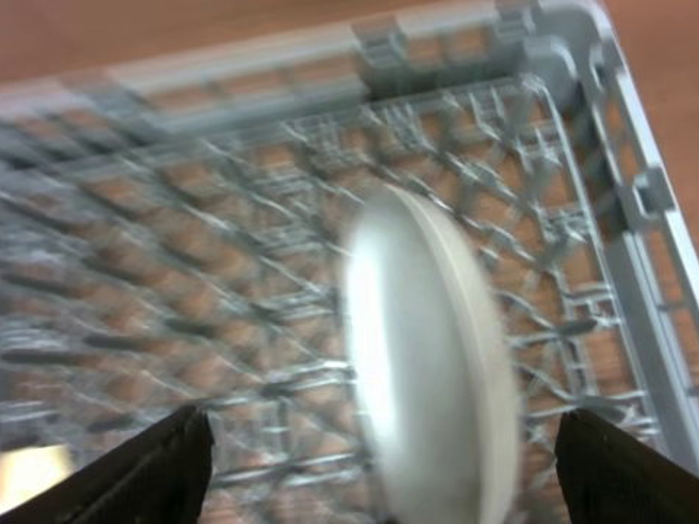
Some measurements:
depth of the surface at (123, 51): 44.2 cm
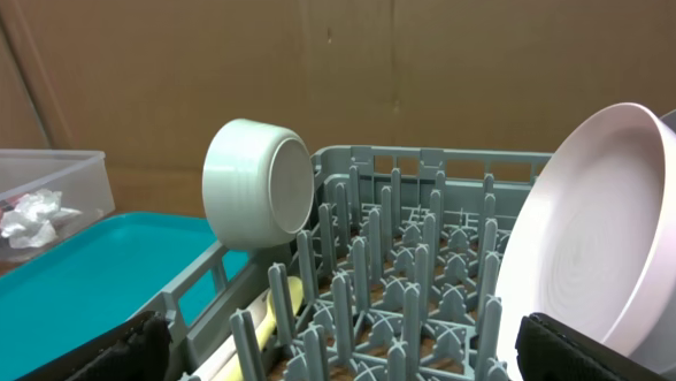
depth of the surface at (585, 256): 24.7 cm
